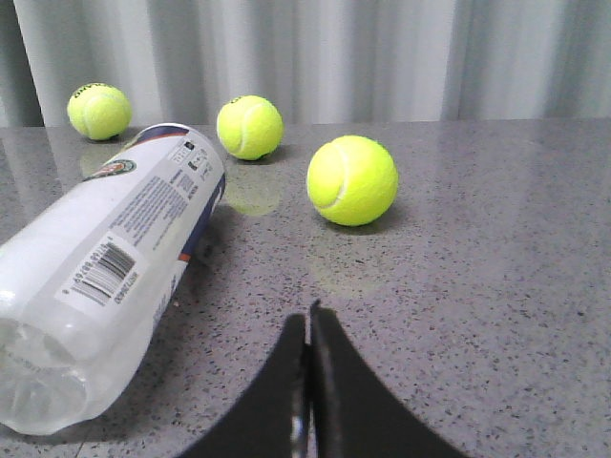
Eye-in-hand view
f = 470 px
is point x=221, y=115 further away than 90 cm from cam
No

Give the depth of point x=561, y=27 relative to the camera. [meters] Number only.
0.605

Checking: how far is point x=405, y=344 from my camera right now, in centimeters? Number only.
23.2

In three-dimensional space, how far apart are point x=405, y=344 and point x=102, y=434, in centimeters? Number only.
14.0

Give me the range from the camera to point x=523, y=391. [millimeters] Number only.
204

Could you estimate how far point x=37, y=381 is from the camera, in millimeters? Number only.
180

